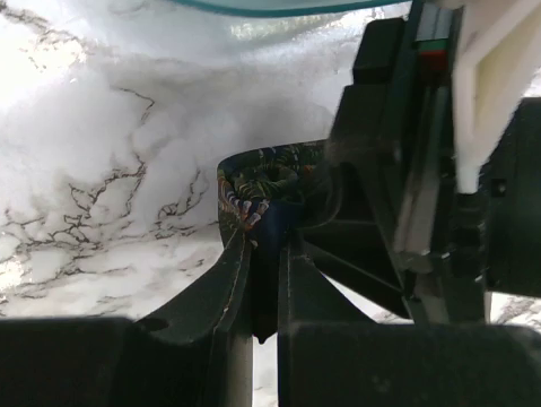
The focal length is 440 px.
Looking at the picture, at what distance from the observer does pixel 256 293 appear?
0.091 metres

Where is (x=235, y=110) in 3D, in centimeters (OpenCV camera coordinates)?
(-1.6, -4.2, 19.8)

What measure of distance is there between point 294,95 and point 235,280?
12.9cm

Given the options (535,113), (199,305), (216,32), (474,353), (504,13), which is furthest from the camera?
(216,32)

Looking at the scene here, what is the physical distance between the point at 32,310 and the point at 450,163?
175mm

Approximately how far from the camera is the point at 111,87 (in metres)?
0.178

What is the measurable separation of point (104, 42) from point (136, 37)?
0.040 feet

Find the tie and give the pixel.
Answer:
[269, 184]

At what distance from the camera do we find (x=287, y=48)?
0.200m

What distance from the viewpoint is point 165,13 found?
0.178 metres

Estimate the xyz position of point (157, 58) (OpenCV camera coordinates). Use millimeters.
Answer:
(-46, -60, 181)

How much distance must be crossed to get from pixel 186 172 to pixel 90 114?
0.045 meters

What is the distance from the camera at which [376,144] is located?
92 millimetres

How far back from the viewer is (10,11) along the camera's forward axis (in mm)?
160

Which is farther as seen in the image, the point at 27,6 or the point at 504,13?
the point at 27,6

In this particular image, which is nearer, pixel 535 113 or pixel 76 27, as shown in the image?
pixel 535 113

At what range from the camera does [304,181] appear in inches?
5.78

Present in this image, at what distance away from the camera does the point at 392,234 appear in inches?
4.46
